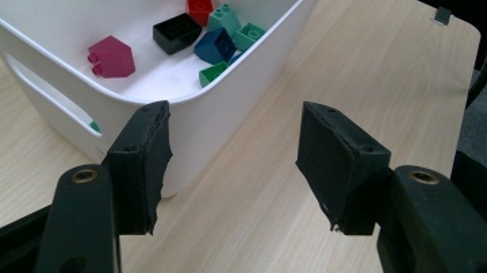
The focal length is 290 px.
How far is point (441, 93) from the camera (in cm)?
36.3
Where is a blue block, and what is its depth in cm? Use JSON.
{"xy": [215, 49], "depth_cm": 31.9}
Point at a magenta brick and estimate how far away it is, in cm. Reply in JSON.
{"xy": [110, 57], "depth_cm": 28.7}
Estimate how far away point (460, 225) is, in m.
0.05
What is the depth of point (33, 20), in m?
0.23
